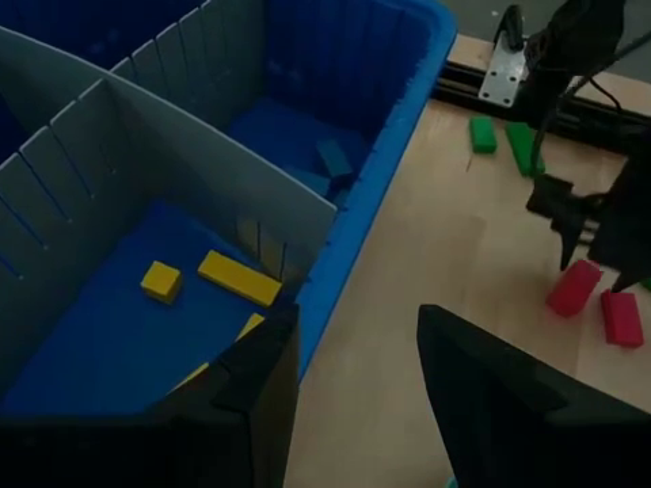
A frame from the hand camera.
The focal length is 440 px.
**Question:** Still short of the grey divider near (x=155, y=115) after the jaws advance 200 millimetres straight ahead?
**Answer:** Yes.

**Question:** how far should the hand go to the side and up or down to be in front of the grey divider near (x=155, y=115)
Measure in millimetres.
**Answer:** Left: 154 millimetres, then up: 34 millimetres.

